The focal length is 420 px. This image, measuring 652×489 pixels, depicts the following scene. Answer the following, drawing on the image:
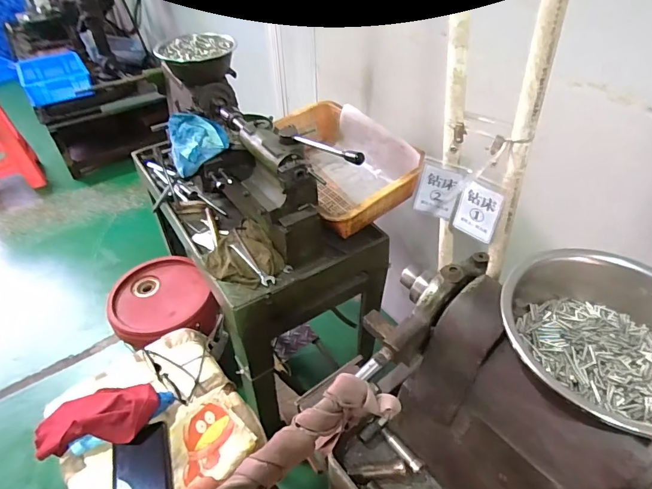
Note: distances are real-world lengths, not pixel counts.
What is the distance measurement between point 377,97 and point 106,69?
1915 mm

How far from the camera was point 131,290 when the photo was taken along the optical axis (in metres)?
1.30

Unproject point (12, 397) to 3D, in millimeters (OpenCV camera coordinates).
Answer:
(-1039, 506, 1405)

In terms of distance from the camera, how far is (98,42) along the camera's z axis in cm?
231.5

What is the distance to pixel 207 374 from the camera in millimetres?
715

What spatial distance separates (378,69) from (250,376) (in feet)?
2.82

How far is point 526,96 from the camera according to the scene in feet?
1.60

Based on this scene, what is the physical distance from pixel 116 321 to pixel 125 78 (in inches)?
72.41

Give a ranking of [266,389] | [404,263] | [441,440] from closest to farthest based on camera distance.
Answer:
[441,440] → [266,389] → [404,263]

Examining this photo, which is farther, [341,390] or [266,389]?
[266,389]

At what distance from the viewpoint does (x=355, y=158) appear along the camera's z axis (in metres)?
0.66

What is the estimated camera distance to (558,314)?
41.9cm

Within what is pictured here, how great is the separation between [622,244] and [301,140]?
0.61m

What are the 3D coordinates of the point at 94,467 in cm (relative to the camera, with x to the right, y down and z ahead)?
(-33.6, 32.3, 61.4)

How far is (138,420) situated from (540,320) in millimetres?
553

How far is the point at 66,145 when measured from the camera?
2.36m

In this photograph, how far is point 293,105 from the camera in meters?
1.58

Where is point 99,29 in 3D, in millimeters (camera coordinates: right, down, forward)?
(-1242, -1180, 2327)

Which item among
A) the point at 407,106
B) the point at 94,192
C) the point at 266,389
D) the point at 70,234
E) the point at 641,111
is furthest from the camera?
the point at 94,192

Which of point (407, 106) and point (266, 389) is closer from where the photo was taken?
point (266, 389)

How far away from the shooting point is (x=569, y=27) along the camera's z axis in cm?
68.0

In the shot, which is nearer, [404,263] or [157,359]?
[157,359]

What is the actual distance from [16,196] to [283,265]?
213.7 cm
